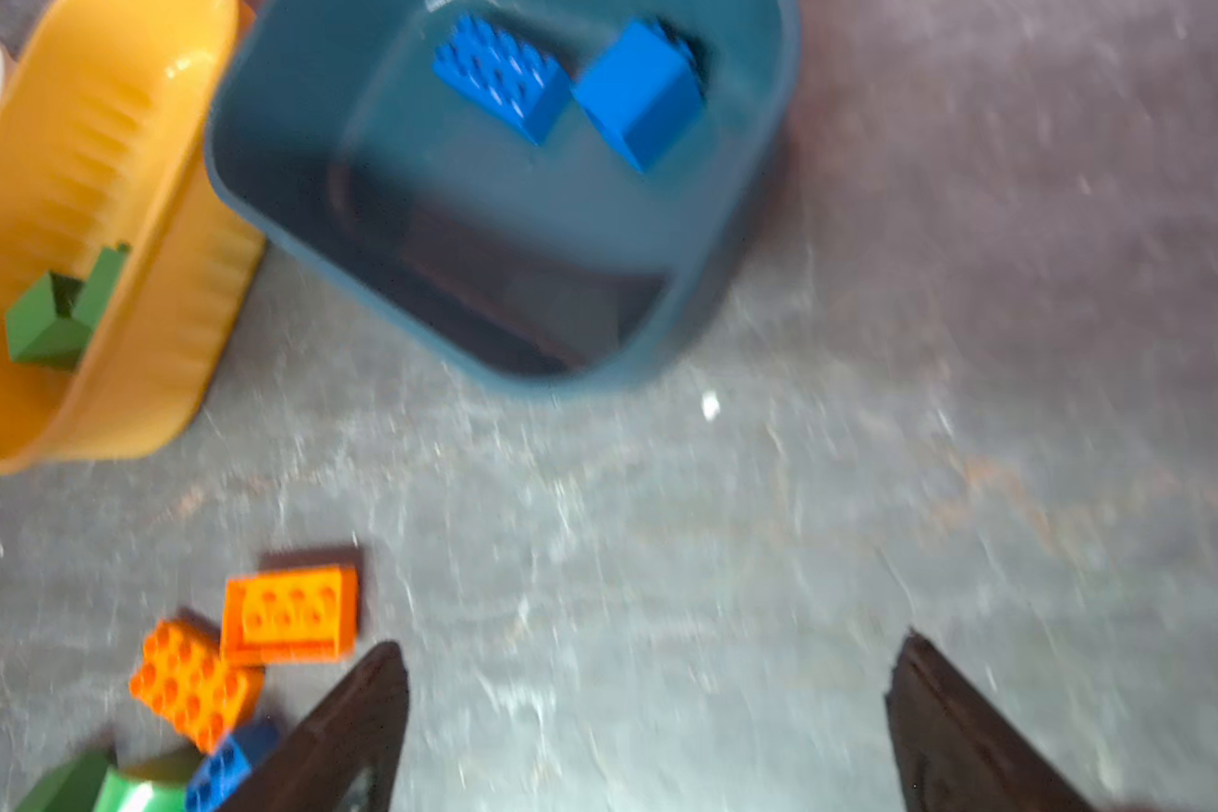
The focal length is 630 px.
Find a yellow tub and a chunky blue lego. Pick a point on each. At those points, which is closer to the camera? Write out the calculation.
Yellow tub: at (87, 174), depth ≈ 37.4 cm
Chunky blue lego: at (487, 62), depth ≈ 28.9 cm
Depths: 28.9 < 37.4
Answer: chunky blue lego
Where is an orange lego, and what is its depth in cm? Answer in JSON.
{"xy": [203, 695], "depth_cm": 27.6}
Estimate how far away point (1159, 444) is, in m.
0.194
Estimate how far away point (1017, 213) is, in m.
0.223
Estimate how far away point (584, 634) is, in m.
0.238
